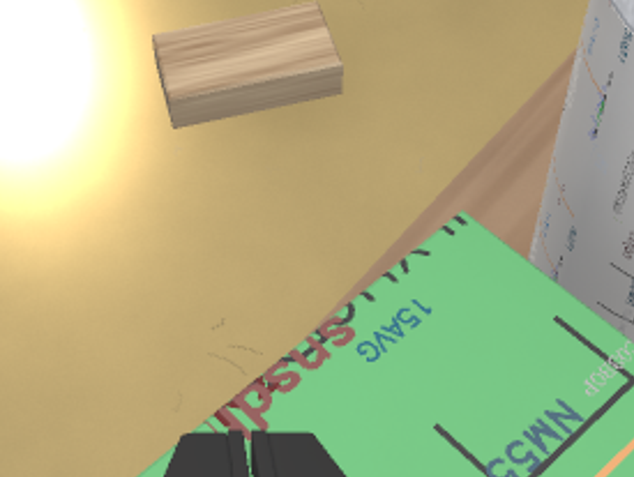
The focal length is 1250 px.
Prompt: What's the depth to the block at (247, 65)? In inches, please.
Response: Maybe 13.5 in.

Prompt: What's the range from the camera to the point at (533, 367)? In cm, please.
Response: Approximately 20.0 cm.

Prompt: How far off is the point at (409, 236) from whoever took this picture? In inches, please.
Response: Roughly 12.8 in from the viewpoint.

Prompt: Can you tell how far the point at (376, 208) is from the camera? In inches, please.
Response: It's about 13.1 in away.

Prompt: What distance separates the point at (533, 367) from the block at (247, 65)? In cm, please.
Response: 16.7 cm

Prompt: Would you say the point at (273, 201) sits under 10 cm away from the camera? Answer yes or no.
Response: no

